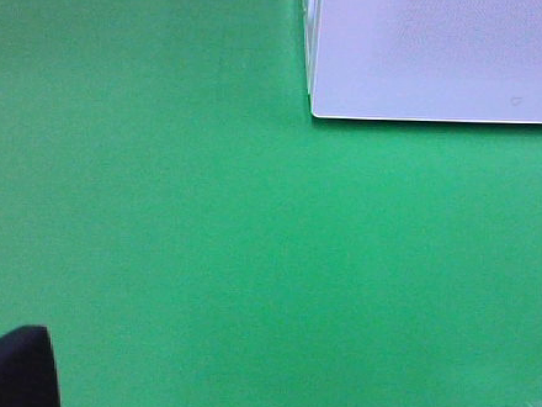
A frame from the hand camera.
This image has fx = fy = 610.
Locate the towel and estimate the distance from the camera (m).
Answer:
Not visible.
